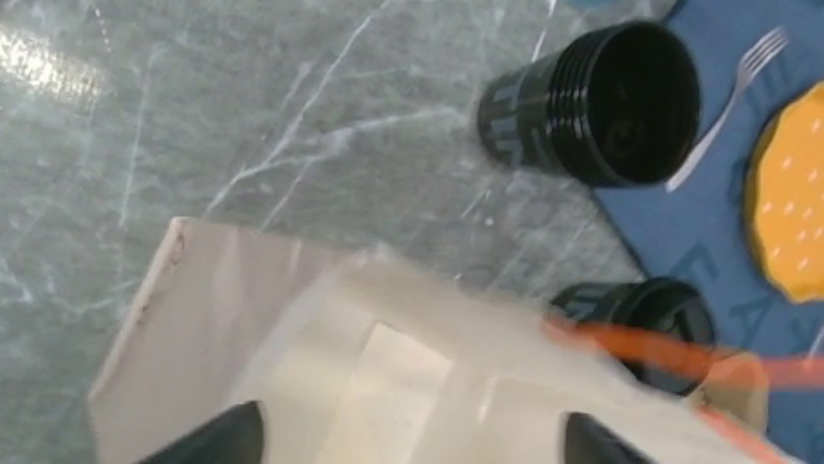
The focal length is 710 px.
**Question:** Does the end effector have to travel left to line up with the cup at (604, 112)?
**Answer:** no

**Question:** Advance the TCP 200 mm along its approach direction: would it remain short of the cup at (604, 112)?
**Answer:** yes

